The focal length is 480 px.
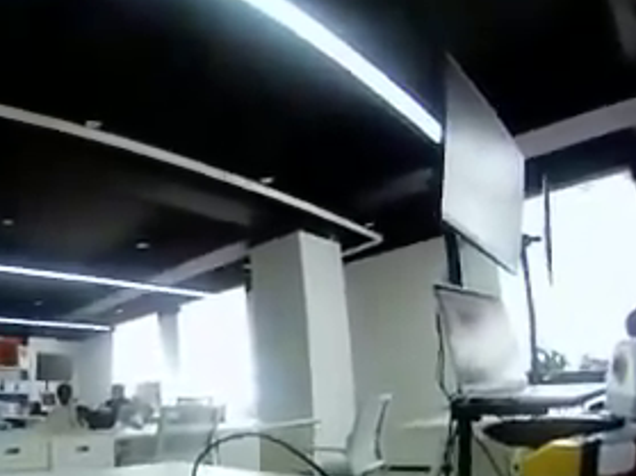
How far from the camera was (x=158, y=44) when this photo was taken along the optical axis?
9.284ft

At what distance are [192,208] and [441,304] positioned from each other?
4300mm

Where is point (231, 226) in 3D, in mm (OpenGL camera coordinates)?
(-1011, 137, -5589)

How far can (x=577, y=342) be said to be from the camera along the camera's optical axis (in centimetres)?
437.8

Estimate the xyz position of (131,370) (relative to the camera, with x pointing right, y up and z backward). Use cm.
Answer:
(-261.3, -185.1, -619.8)

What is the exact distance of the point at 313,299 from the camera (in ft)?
17.773

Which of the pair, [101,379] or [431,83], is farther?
[101,379]

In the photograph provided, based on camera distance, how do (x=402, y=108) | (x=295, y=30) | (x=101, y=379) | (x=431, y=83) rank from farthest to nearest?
(x=101, y=379) → (x=431, y=83) → (x=402, y=108) → (x=295, y=30)

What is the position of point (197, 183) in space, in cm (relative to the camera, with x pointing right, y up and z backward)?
(-114.8, 54.5, -454.6)

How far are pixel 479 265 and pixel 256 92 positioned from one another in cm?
337.3

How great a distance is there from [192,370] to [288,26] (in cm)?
539.1

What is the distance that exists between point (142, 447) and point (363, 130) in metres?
3.183

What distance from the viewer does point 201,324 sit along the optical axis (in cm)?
671.8

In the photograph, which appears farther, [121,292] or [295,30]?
[121,292]

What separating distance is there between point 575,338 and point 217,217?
411.5 centimetres

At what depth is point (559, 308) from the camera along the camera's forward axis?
460.4cm

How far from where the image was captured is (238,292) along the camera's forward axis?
7.019 meters

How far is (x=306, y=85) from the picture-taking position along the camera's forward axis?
3545 millimetres

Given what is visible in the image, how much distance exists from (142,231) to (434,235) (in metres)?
3.858

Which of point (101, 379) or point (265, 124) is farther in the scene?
point (101, 379)

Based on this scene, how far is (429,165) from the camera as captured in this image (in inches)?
194.91

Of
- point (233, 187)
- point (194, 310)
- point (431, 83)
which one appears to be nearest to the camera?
point (431, 83)

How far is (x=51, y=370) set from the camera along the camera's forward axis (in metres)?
5.161
